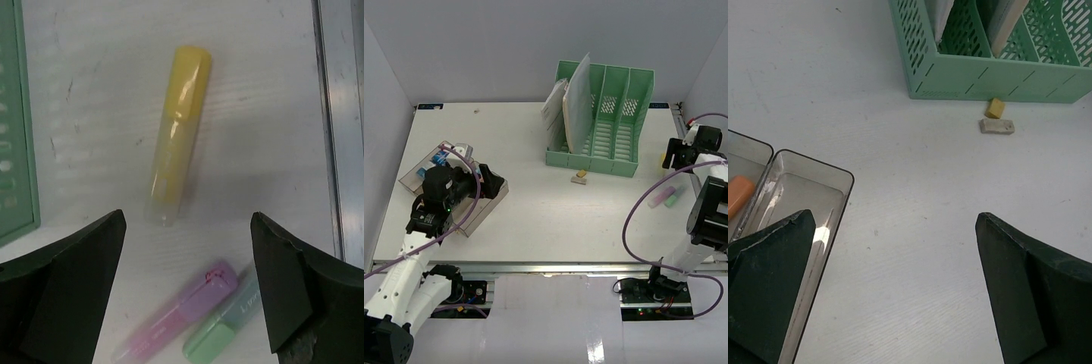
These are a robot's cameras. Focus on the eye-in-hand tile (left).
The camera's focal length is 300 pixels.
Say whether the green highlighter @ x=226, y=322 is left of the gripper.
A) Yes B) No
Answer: B
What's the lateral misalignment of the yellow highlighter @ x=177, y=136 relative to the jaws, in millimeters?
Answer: Left by 9 millimeters
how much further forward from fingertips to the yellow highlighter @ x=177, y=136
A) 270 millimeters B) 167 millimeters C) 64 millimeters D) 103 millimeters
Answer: C
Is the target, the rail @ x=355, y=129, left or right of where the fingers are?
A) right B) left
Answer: A
